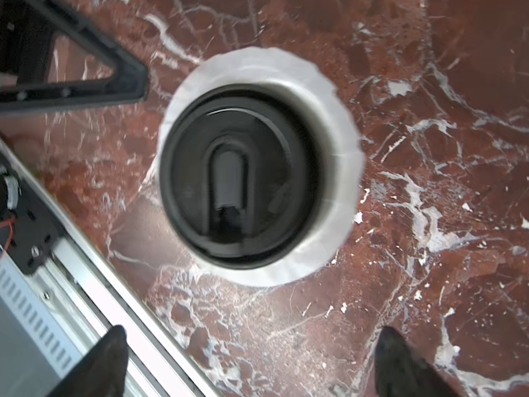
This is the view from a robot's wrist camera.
(1) How far is the black round lid displaced sideways from the gripper fingers (inches)? Leave out the unit. Positive means right.
Solution: -0.3
(2) What forward distance along the gripper's axis separates the fingertips from the black round lid (inches)? Leave out the unit.
Solution: 2.9
